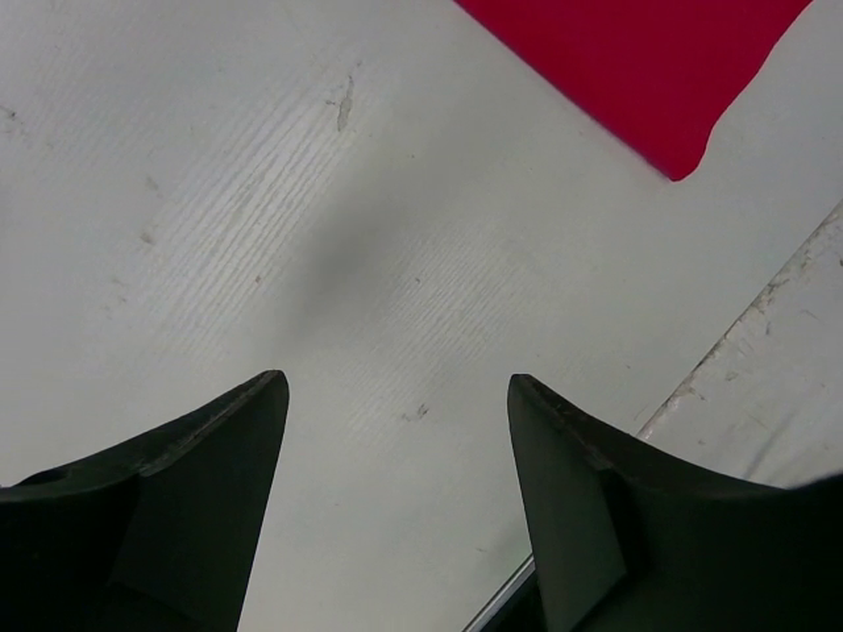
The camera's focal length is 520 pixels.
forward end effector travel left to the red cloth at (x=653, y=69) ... 22.5 centimeters
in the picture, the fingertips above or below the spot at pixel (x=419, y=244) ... below
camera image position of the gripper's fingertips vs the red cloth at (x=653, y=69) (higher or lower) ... lower
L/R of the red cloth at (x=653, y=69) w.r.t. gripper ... right
